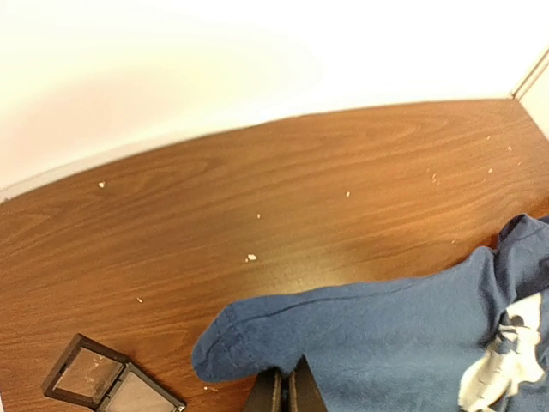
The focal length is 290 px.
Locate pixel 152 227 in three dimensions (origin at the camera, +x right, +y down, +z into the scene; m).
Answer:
(-0.145, 0.014, 0.301)

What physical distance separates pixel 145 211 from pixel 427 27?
465mm

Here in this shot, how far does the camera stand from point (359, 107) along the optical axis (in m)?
0.417

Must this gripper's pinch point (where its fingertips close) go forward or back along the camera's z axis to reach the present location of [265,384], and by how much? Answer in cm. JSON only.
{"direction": "back", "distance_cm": 2.2}

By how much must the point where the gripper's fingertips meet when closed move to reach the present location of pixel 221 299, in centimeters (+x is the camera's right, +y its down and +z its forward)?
(-6.1, 3.1, 18.3)

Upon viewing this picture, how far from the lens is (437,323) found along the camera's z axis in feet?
0.826

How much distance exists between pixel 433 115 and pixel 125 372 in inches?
22.34

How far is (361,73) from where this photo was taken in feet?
1.280

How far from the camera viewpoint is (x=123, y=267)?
277mm

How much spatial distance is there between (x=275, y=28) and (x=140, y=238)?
0.283 m

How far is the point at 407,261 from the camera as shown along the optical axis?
1.028ft

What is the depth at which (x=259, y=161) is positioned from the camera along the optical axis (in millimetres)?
351

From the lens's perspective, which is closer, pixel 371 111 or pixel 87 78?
pixel 87 78

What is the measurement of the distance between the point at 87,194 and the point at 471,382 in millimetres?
502

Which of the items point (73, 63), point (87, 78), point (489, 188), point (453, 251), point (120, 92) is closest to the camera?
point (73, 63)

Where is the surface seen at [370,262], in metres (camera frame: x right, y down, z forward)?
(0.098, 0.053, 0.308)

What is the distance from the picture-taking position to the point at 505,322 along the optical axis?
25.4 centimetres

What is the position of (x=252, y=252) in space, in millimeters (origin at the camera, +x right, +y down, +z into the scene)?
(-31, 40, 301)

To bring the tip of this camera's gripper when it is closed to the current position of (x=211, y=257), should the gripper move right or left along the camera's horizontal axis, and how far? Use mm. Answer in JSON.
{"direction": "left", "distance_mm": 75}

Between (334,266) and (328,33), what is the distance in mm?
283

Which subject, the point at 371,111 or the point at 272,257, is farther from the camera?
the point at 371,111

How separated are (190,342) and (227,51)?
317 mm

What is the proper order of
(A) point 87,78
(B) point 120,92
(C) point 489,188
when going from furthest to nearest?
(C) point 489,188 → (B) point 120,92 → (A) point 87,78

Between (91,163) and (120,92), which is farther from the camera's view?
(91,163)

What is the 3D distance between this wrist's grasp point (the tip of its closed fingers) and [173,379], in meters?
0.207

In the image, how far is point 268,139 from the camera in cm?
36.8

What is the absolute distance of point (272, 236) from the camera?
0.311 metres
